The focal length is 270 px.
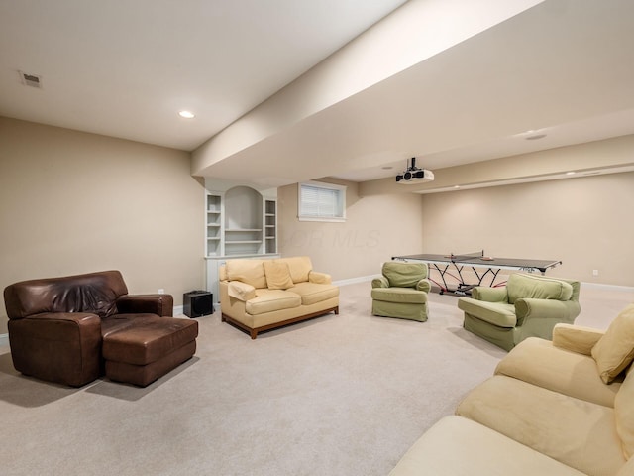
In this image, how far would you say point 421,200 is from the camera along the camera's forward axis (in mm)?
8758

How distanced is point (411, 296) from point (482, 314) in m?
0.94

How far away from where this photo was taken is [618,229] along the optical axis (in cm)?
557

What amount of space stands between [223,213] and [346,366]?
329 centimetres

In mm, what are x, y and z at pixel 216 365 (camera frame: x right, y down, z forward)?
(-998, 1264, 2689)

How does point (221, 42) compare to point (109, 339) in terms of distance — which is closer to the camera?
point (221, 42)

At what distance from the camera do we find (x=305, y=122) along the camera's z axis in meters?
2.34

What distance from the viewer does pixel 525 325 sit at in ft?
9.57

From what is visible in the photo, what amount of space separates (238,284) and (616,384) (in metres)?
3.48

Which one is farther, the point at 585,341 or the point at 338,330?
the point at 338,330

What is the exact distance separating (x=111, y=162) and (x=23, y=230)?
4.19 feet

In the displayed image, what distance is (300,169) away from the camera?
408 cm

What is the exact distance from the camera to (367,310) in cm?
452

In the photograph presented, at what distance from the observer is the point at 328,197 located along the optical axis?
6586 mm

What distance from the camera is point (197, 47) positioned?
192 cm

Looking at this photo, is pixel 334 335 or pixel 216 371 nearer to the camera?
pixel 216 371

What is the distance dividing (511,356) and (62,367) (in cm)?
352

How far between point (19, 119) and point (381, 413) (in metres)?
4.92

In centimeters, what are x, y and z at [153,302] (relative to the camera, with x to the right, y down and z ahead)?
(-187, 74, 309)

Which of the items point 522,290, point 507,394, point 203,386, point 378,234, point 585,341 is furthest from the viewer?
point 378,234

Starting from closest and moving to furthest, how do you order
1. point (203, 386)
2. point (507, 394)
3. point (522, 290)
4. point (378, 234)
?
point (507, 394) → point (203, 386) → point (522, 290) → point (378, 234)

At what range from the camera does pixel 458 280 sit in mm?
7164

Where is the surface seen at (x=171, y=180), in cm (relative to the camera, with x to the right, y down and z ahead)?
(-230, -90, 429)
